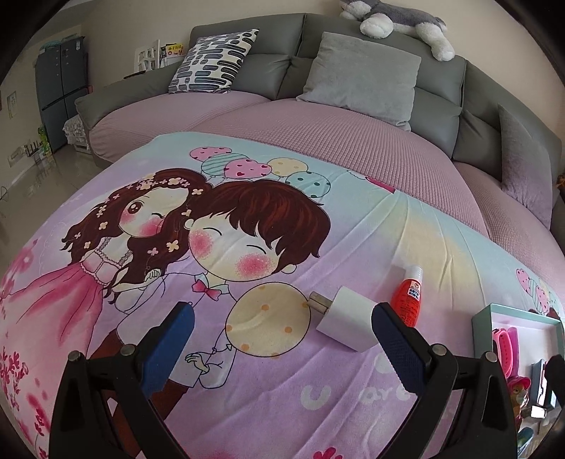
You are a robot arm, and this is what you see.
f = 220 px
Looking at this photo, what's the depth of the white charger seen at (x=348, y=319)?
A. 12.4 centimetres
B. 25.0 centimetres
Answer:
A
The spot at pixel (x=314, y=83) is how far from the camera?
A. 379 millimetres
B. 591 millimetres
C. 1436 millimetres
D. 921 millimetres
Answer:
B
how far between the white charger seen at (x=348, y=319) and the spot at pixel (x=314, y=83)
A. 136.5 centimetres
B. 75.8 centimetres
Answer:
B
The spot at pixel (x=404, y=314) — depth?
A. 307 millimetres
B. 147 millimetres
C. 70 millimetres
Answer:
B
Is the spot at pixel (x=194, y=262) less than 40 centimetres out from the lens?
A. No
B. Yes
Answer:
B
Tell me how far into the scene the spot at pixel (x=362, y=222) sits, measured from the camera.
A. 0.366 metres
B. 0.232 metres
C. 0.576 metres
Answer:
B
